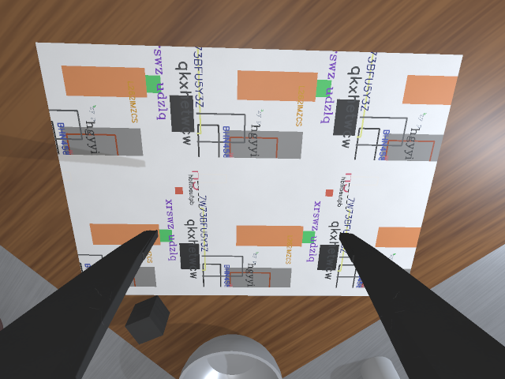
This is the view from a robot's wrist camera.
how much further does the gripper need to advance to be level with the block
2.4 inches
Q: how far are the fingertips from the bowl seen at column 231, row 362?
8.3 inches
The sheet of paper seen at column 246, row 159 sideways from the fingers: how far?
left: 0.1 inches
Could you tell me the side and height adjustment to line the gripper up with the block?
left: 3.4 inches, down: 4.5 inches
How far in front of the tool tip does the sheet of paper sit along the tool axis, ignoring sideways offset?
3.4 inches
